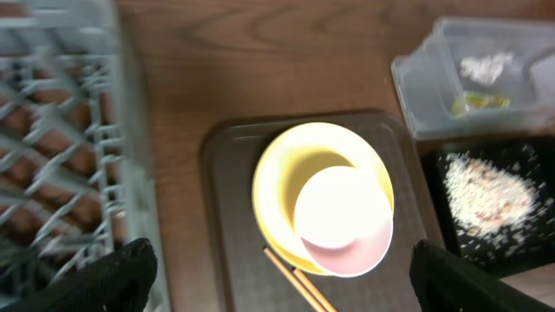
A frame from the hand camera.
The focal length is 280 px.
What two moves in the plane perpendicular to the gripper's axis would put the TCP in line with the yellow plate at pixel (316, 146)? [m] 0.048 right, 0.077 down
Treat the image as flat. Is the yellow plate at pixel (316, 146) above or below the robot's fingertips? above
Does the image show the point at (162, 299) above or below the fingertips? below
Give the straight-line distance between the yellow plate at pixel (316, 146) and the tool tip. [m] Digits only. 0.281
